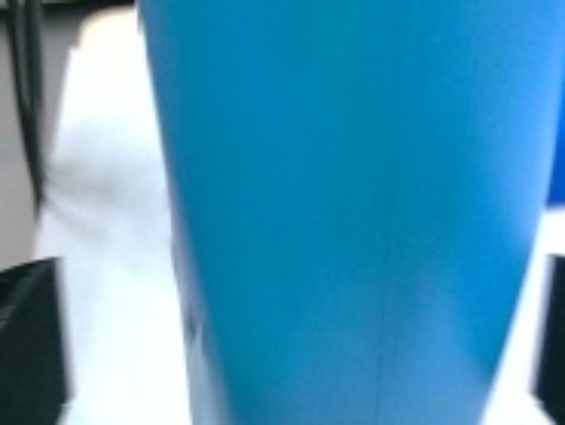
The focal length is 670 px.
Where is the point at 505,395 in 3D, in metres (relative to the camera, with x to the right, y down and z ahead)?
(0.080, 0.066, 0.241)

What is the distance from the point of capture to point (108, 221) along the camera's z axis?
0.321 m

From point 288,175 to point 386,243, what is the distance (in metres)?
0.013

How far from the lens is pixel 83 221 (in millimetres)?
322

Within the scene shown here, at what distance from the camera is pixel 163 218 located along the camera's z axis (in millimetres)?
320

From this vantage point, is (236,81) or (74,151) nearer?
(236,81)

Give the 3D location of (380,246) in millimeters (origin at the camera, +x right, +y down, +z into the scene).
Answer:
(10, 4, 72)

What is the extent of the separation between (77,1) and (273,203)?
2.483m

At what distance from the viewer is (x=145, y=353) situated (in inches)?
10.31

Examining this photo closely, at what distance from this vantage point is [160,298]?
282 millimetres

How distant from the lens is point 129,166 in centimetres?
35.2

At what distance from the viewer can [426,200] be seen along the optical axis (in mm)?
70

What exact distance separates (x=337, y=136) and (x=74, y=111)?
35.7 cm

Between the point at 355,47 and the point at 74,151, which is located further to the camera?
the point at 74,151

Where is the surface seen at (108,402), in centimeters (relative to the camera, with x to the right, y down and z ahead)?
(-6.7, 7.2, 24.6)

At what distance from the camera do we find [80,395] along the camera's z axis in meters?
0.248

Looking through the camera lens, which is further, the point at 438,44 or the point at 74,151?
the point at 74,151

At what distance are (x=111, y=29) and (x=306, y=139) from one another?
468mm

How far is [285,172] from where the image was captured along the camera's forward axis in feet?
0.222

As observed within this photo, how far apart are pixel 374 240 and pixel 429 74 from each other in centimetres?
1.8
